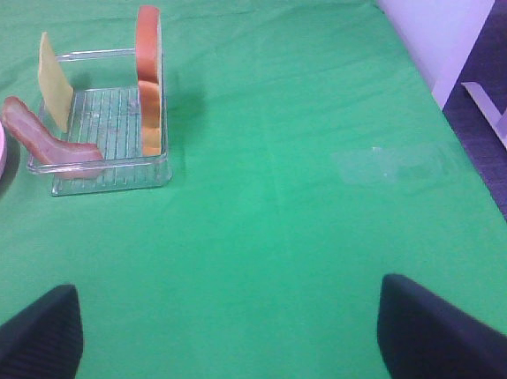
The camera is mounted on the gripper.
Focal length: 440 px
Operator: What distance lies between the pink meat strip located at (50, 150) and the tips of the gripper, in cm? A rough figure will do.
Robot: 38 cm
